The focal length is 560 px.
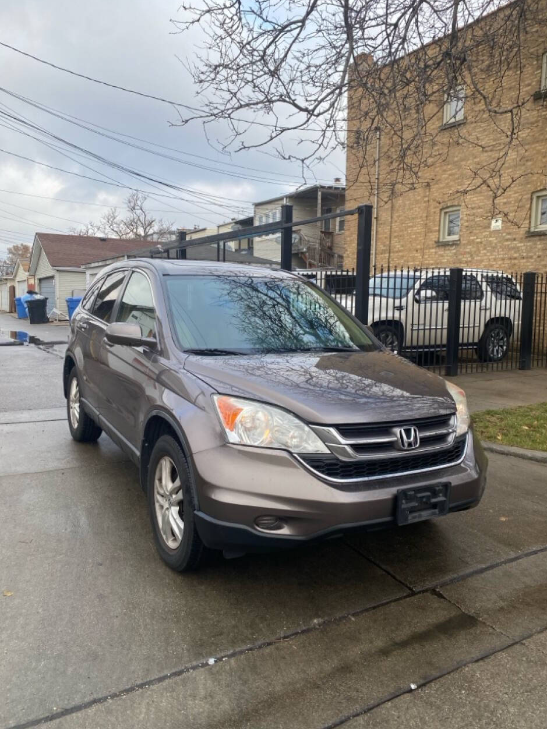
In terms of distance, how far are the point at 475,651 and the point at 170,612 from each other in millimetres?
1495

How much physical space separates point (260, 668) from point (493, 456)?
402 centimetres

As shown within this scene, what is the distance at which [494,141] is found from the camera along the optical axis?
14.0 m

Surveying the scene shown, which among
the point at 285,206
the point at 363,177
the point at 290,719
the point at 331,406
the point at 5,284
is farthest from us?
the point at 5,284

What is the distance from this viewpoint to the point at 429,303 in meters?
10.4

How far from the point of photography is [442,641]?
2.68m

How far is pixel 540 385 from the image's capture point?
965 cm

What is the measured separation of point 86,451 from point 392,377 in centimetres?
351

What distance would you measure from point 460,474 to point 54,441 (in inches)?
173

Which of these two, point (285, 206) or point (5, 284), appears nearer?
point (285, 206)

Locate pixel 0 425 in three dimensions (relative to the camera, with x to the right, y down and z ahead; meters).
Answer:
(-3.18, 0.72, 6.53)

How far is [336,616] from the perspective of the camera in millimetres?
2877

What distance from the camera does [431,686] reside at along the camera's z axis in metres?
2.37

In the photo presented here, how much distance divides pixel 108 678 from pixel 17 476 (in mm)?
2865

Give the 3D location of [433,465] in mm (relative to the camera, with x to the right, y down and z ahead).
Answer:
(859, 544, 3008)

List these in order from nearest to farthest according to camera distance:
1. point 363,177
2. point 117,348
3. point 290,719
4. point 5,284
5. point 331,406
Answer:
point 290,719 < point 331,406 < point 117,348 < point 363,177 < point 5,284

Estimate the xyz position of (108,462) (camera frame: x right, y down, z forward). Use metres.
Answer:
(-1.54, 0.92, 5.22)

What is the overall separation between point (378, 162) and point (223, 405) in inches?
625

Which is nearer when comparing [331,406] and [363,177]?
[331,406]

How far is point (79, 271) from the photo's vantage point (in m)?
31.8

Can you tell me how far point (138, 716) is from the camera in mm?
2184

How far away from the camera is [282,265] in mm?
8745

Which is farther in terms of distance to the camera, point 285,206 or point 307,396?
point 285,206
